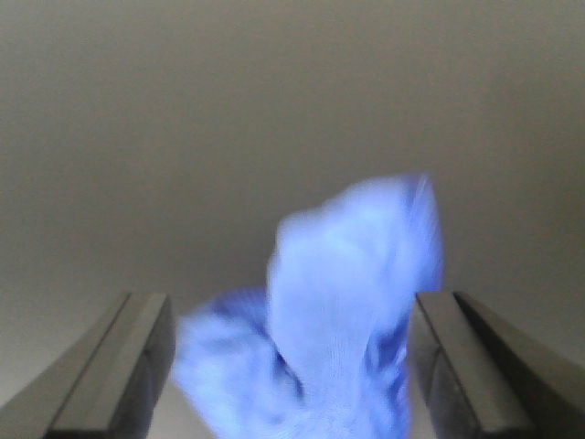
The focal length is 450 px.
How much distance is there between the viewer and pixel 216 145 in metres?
0.34

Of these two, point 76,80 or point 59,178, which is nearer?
point 59,178

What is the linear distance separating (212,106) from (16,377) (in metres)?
0.22

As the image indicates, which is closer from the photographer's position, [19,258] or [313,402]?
[313,402]

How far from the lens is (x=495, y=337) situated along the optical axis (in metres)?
0.09

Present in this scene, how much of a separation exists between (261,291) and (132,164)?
5.32 inches

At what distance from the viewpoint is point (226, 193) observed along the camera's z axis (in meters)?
0.32

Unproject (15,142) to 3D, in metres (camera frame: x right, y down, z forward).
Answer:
(-0.206, -0.047, 0.340)

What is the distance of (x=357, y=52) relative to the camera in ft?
1.23

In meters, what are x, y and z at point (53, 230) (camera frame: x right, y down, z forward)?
(-0.162, 0.018, 0.309)

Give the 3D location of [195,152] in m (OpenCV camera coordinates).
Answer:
(-0.072, -0.039, 0.335)

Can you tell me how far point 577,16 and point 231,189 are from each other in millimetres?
331

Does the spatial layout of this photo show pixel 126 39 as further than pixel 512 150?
Yes

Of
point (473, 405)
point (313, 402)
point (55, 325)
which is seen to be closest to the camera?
point (473, 405)

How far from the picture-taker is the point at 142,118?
0.35 metres

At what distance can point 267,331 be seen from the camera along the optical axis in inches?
10.53

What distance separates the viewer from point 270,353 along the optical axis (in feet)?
0.86

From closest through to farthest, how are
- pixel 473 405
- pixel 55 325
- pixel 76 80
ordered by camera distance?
1. pixel 473 405
2. pixel 55 325
3. pixel 76 80

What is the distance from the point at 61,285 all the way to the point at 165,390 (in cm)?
9.7

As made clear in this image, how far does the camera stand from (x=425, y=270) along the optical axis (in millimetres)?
286

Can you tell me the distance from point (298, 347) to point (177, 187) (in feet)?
0.47

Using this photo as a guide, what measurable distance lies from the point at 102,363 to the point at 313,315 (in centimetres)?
19.2

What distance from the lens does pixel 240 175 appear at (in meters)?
0.33
